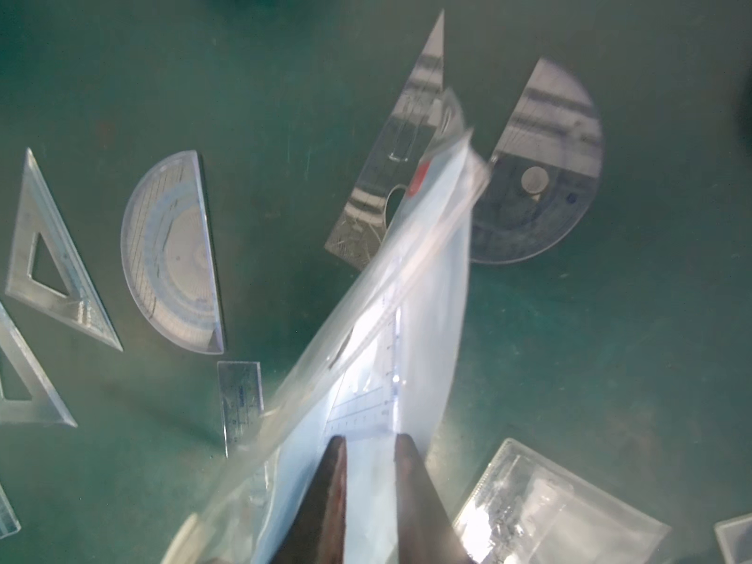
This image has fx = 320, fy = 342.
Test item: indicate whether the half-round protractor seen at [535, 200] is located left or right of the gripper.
right
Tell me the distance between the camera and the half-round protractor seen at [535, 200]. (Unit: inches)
approx. 5.9 inches
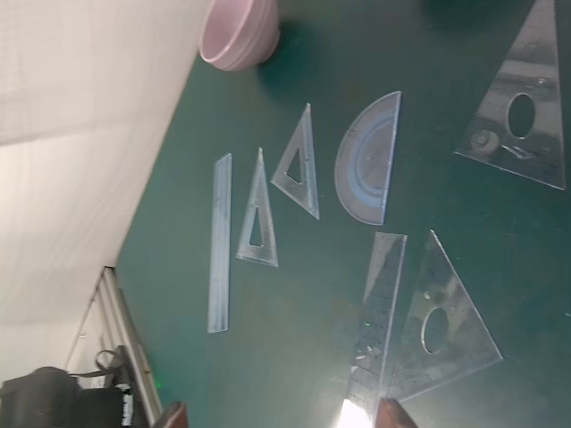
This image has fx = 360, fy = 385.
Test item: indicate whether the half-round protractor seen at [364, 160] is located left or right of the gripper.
right
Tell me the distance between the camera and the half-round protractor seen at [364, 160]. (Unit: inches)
approx. 12.0 inches
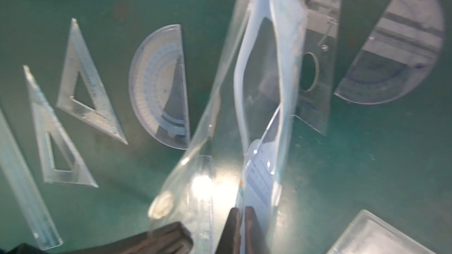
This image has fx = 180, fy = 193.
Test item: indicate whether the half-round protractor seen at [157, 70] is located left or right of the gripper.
left
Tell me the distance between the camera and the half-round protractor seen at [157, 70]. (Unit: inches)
approx. 6.7 inches
